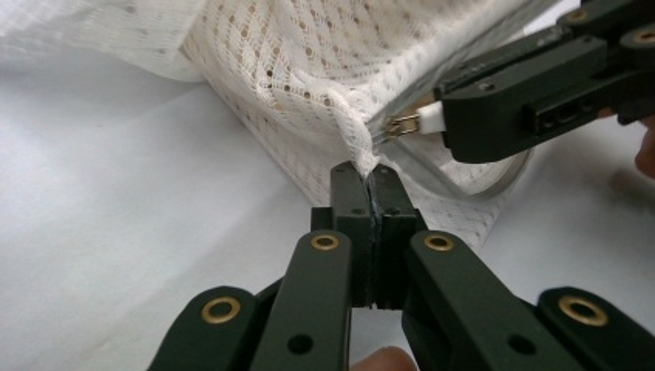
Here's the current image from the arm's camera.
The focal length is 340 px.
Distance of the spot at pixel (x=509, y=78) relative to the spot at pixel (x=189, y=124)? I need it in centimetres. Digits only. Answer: 11.8
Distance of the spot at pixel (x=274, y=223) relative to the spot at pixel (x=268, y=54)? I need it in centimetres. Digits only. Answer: 6.0
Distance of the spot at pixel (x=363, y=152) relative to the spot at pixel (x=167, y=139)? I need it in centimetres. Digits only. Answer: 8.4
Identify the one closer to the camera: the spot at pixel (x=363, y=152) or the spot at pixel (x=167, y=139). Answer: spot at pixel (x=363, y=152)
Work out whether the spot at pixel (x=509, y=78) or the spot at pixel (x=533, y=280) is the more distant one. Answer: spot at pixel (x=533, y=280)
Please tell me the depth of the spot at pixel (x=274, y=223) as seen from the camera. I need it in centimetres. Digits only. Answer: 12.3
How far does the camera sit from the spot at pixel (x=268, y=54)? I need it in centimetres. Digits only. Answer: 11.8
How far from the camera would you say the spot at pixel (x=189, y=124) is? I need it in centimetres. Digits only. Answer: 14.0
